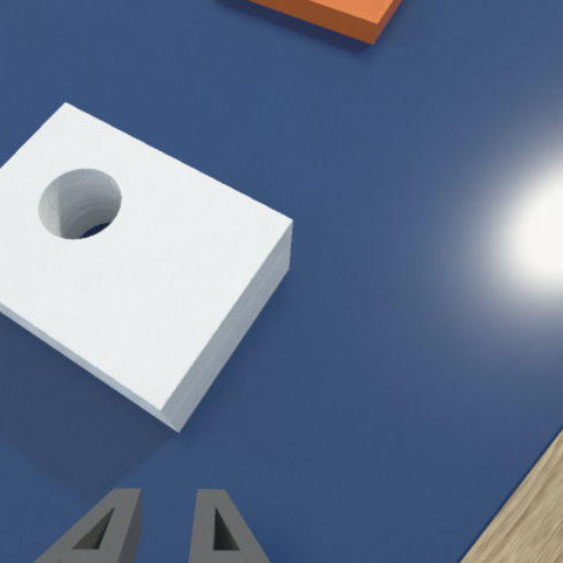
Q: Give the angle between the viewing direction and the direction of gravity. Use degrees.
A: 25
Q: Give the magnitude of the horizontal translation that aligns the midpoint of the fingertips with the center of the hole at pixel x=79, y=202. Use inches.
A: 6
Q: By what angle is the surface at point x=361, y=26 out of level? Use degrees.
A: 90
